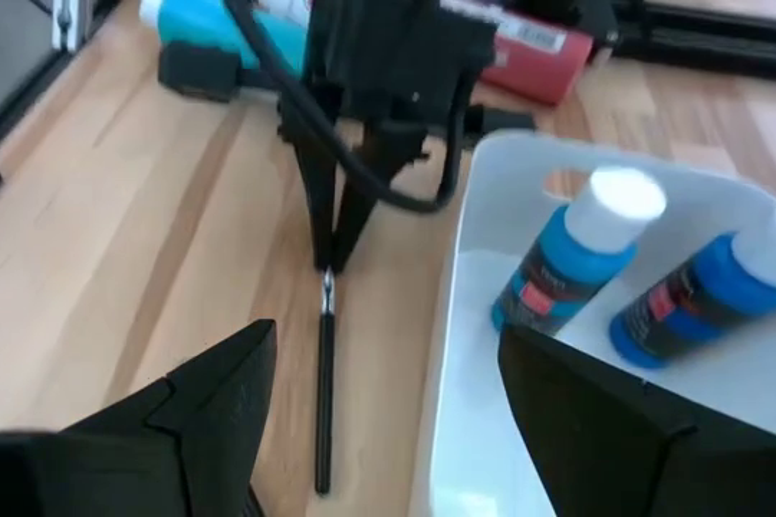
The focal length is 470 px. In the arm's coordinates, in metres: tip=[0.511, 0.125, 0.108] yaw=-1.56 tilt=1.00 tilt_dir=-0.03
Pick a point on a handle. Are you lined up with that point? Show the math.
Handle: pixel (324, 402)
Where the gripper would land if lowered straight down: (350, 463)
Offset right in the image ≈ -0.013 m
Offset up in the image ≈ 0.025 m
Image right, in the arm's axes = (cos(yaw), sin(yaw)) = (cos(-1.56), sin(-1.56)) = (0.011, -1.000)
Image up, in the arm's axes = (-sin(yaw), cos(yaw)) = (1.000, 0.011)
Move = offset right · image right + offset up · image up = -0.013 · (0.011, -1.000) + 0.025 · (1.000, 0.011) = (0.025, 0.013) m
Goal = tip + move = (0.511, 0.125) + (0.025, 0.013) = (0.536, 0.138) m
Length of the move = √(0.025² + 0.013²) = 0.028 m
Lined up (within 0.02 m)? 0.028 ≥ 0.02, so no
